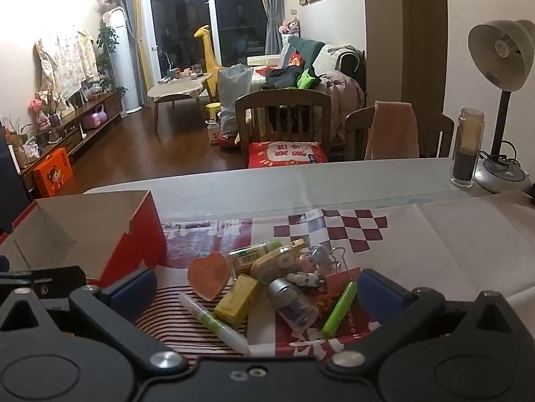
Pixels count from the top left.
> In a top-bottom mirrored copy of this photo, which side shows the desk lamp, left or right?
Right
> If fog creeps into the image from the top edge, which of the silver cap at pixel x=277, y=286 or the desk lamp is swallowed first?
The desk lamp
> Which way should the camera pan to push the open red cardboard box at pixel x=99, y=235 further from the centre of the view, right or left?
Right
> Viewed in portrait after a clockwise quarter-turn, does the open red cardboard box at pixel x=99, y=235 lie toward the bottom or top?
Top
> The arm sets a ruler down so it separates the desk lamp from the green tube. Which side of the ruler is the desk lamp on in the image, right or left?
Right
